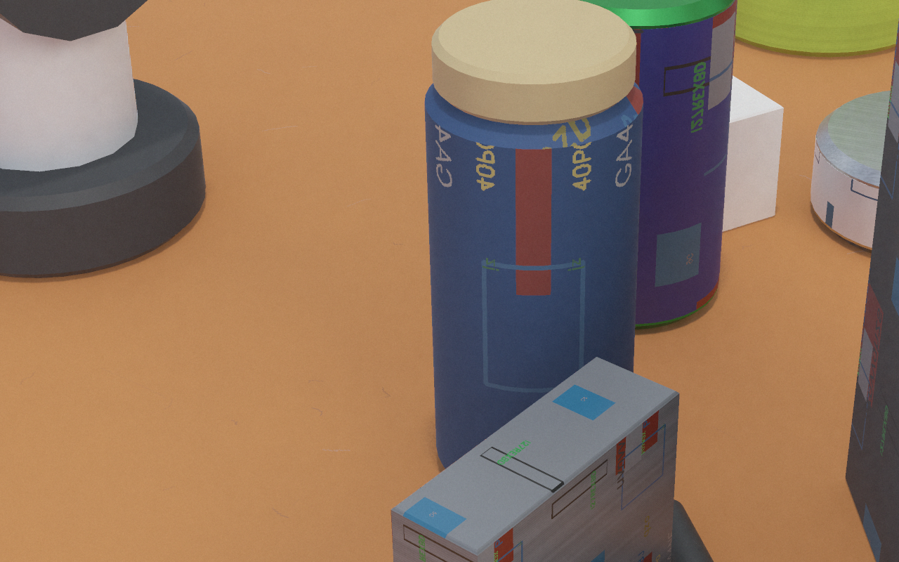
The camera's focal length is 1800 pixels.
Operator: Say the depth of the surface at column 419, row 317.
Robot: Roughly 64.7 cm.
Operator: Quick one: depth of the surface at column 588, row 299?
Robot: 51.2 cm.
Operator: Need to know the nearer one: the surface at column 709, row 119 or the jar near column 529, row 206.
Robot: Looks like the jar near column 529, row 206.
